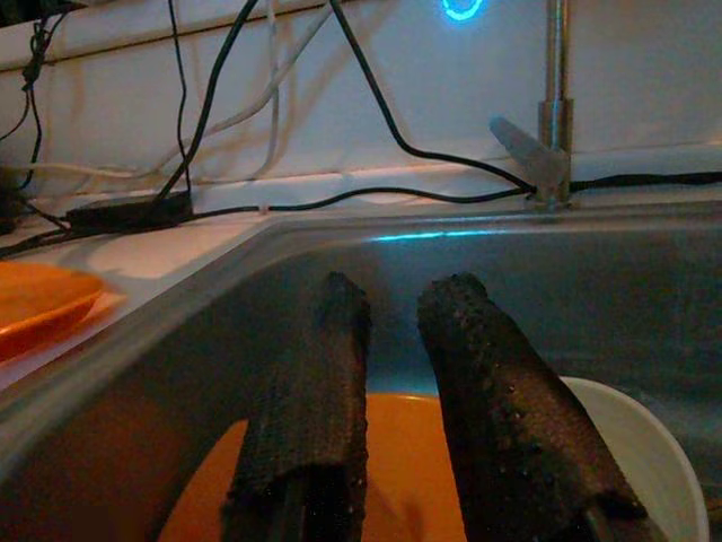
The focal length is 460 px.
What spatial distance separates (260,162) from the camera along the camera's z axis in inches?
20.72

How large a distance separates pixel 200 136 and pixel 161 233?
126 millimetres

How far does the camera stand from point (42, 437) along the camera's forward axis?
198 millimetres

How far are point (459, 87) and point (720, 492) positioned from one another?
1.272 ft

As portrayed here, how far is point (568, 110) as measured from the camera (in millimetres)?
374

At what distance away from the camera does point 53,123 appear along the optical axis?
1.892ft

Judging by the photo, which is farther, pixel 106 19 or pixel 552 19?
pixel 106 19

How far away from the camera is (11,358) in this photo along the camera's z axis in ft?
0.826

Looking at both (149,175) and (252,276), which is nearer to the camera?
(252,276)

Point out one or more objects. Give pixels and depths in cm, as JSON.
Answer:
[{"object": "white bowl", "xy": [637, 457], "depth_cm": 25.9}]

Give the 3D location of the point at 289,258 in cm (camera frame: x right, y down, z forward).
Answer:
(-6.3, -0.7, 39.6)

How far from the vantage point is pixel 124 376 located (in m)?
0.247

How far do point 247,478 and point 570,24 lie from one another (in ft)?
1.335

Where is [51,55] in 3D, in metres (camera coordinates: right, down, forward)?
(-0.362, -0.245, 0.528)

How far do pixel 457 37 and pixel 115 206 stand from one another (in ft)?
1.366

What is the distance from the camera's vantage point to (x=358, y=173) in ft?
1.623

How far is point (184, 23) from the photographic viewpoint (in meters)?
0.456

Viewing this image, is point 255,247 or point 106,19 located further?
point 106,19
